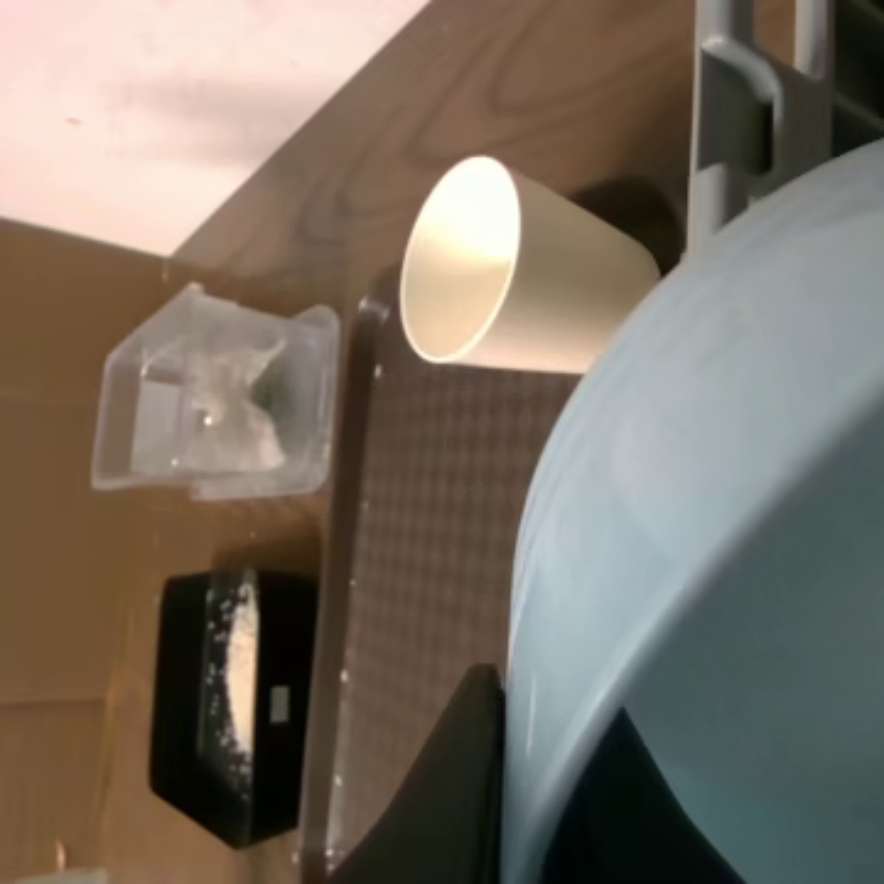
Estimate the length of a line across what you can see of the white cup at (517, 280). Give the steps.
Physical span ≈ 6.7 cm
Opposite edges: (470, 364), (564, 200)
Apparent span = √((564 - 470)² + (364 - 200)²) = 189 px
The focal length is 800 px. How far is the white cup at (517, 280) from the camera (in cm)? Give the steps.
Depth = focal length × physical span / apparent span = 800 × 6.7 / 189 = 28.4 cm
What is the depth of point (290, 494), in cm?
61.9
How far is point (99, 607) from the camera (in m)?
1.04
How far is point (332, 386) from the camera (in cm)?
56.7
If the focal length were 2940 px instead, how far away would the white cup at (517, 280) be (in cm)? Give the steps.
Depth = focal length × physical span / apparent span = 2940 × 6.7 / 189 = 104.2 cm
